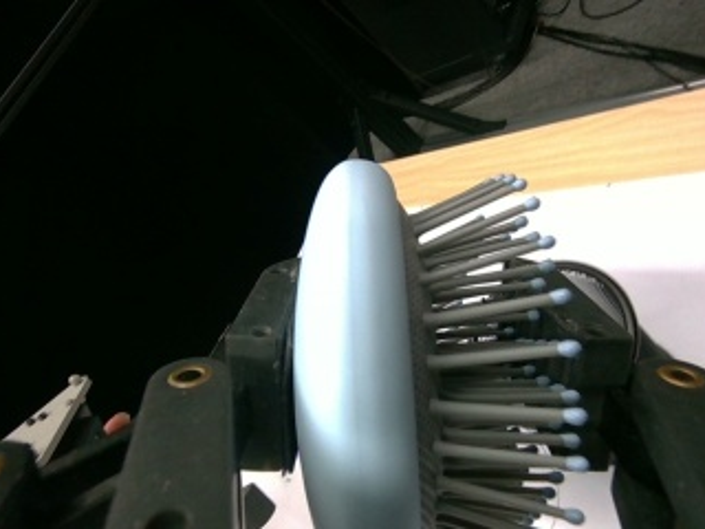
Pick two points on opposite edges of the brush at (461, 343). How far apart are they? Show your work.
Actual span ≈ 4.3 cm
Edge pixels: (294, 343), (580, 343)
Span in pixels = 580 - 294 = 286 px
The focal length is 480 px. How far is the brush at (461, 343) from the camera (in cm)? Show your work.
Distance from the camera = focal length × actual span / span in pixels = 480 × 4.3 / 286 = 7.2 cm
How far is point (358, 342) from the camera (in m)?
0.066
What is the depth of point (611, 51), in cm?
135.7
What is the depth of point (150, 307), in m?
1.168
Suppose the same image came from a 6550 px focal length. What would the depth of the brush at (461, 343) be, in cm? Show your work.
Distance from the camera = focal length × actual span / span in pixels = 6550 × 4.3 / 286 = 98.5 cm
